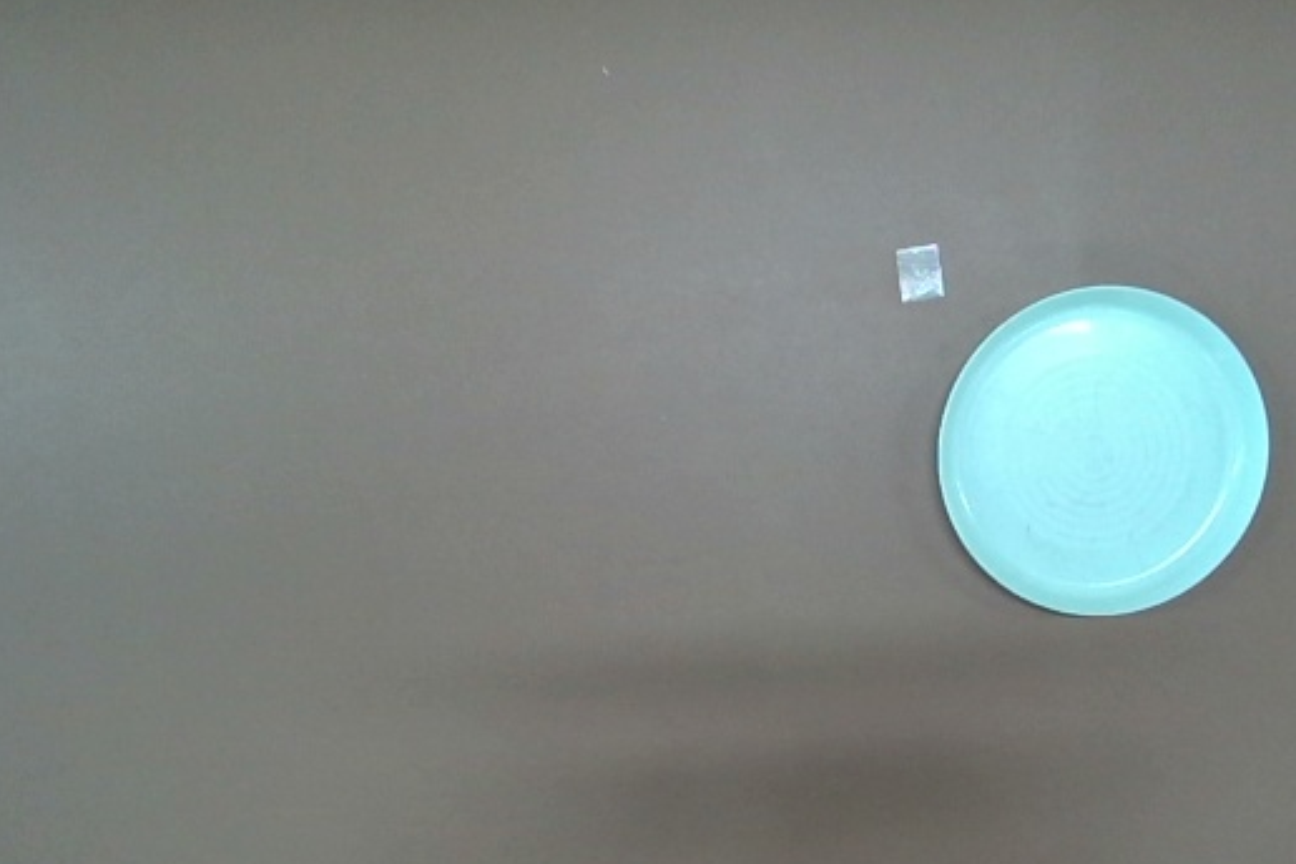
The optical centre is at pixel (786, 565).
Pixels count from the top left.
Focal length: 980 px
Determine the vector, in cm, from the camera's origin to the small pale scrap, with components along x right, y down, z forward.
(7.5, -16.3, 55.1)
